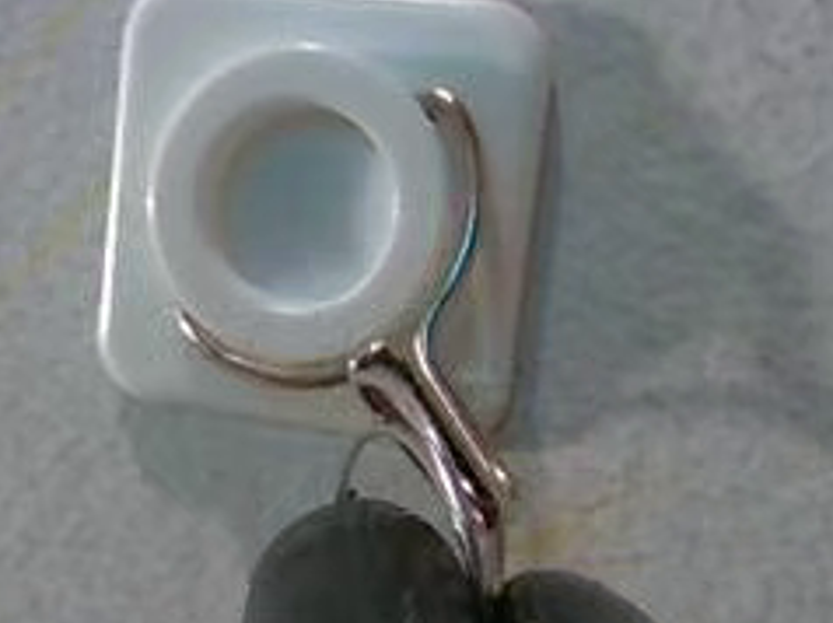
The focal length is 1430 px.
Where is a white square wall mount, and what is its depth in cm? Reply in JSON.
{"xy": [281, 197], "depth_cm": 13.9}
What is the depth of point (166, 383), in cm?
14.7
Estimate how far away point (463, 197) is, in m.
0.13
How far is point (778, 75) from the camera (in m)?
0.13
